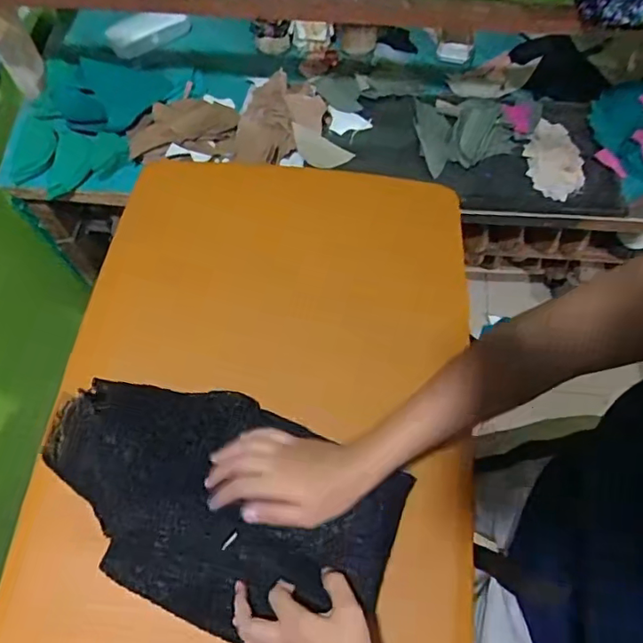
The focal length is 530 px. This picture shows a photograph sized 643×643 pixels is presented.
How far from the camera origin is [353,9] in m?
0.725

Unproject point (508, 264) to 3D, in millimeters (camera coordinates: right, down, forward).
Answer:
(460, -141, 1313)

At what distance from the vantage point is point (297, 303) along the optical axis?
816 mm

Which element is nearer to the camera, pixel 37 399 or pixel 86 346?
pixel 86 346

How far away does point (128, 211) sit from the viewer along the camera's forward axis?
2.349 ft

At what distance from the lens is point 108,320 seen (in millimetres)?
762

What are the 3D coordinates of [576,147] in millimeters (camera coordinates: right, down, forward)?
(452, -307, 944)

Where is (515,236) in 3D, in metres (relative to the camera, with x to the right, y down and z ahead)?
(0.395, -0.172, 1.085)

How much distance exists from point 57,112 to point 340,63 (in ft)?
1.765

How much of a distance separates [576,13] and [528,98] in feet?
0.987

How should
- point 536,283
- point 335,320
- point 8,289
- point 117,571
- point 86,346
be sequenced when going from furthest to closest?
point 536,283 → point 8,289 → point 335,320 → point 86,346 → point 117,571

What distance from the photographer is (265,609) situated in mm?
485

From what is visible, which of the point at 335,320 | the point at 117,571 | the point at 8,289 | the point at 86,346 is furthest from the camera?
the point at 8,289

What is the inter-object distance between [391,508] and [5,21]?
2.844 feet

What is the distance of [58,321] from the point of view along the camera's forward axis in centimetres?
113.2

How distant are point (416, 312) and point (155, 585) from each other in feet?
1.712

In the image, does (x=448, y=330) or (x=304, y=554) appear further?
(x=448, y=330)

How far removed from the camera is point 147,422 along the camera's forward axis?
507 millimetres

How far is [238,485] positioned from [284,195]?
0.419 m

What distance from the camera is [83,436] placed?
48.9 centimetres

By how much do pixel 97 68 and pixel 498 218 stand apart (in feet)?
2.469

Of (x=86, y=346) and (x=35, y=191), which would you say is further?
(x=35, y=191)

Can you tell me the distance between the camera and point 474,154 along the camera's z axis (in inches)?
36.29
